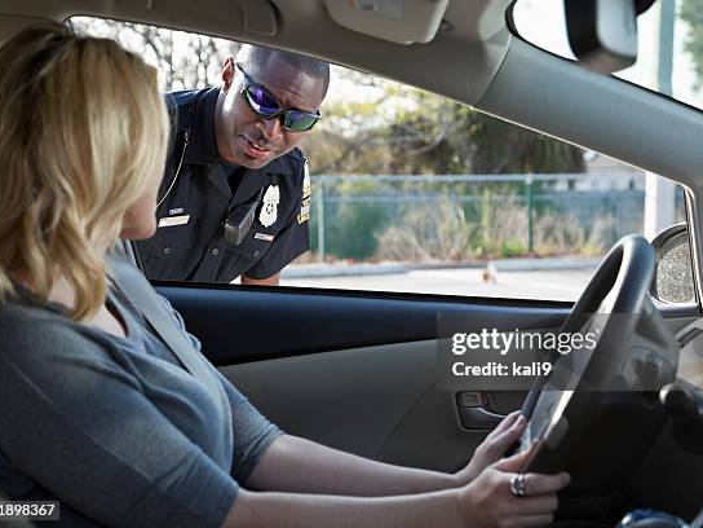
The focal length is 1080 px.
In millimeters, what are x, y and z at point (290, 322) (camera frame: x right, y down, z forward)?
(-133, 127, 2340)

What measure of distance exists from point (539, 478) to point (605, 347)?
192 mm

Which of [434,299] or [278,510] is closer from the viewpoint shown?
[278,510]

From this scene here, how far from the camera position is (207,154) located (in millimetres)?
2544

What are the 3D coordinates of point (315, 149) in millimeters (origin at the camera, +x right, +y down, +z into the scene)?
(-403, -1299, 12280)

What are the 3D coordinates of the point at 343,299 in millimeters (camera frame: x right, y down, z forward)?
(-18, 78, 2362)

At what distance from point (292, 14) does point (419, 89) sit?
0.95 ft

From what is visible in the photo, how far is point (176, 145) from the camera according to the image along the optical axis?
98.2 inches

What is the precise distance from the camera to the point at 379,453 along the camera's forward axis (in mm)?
2265

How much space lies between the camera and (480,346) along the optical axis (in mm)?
2362

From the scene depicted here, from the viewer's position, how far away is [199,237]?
8.50ft

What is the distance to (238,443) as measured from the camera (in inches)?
65.7

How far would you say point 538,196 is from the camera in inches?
432

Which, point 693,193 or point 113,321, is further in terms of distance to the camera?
point 693,193

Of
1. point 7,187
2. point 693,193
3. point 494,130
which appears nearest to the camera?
point 7,187

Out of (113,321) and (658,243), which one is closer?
(113,321)

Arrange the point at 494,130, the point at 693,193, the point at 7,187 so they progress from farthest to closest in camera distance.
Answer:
the point at 494,130 → the point at 693,193 → the point at 7,187

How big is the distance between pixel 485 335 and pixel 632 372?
2.87 feet

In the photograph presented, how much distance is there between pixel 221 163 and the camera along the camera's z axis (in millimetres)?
2561

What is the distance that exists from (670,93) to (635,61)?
0.87 m

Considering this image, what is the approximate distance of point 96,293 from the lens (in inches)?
50.3

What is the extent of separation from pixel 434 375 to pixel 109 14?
99 centimetres

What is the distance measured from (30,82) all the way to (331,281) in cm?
770
